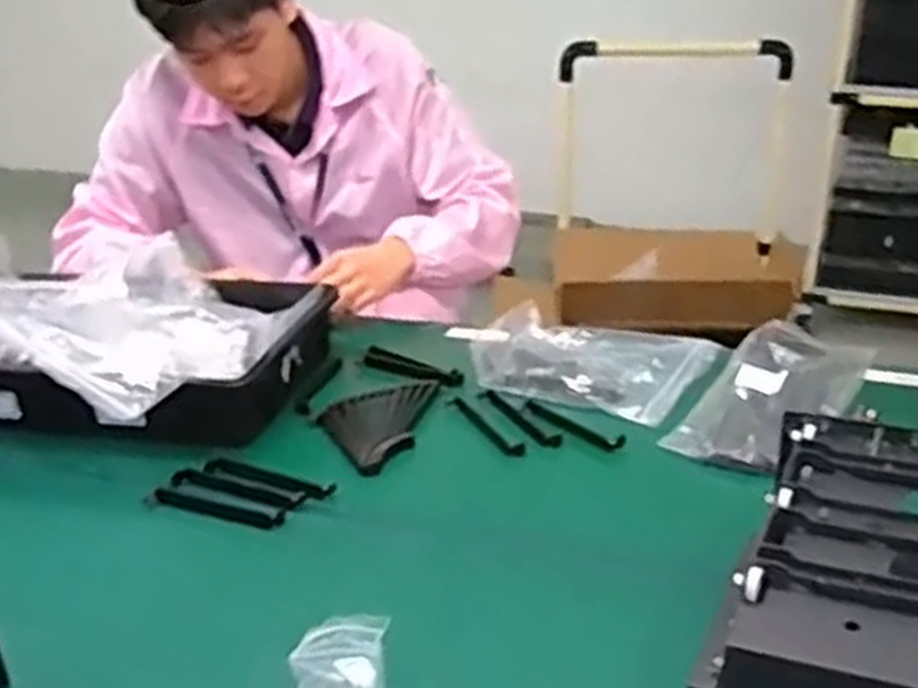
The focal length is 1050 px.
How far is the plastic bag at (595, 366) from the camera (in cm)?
125.2
